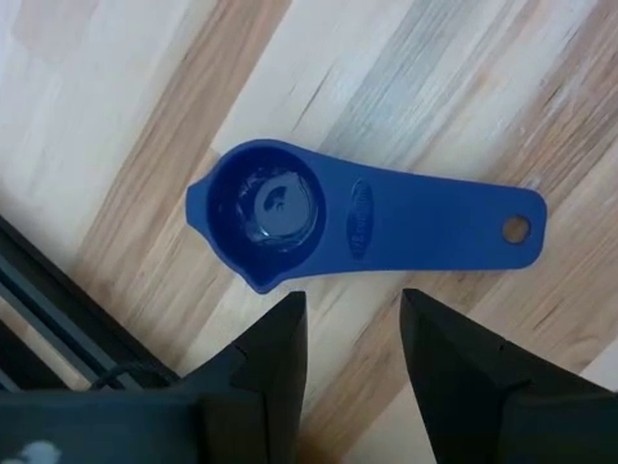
Q1. To get my fingers lined up with the dark blue measuring cup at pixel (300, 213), which way and how far do I move sideways, in millimetres?
A1. 16 millimetres left

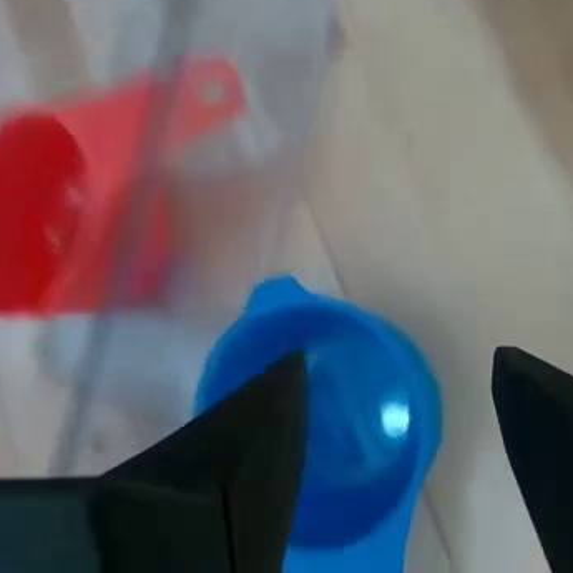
Q2. To get my fingers lined up with the red cup at pixel (50, 160), which way and how far do I move sideways?
1: 143 millimetres right
2: 143 millimetres left
A2. 2

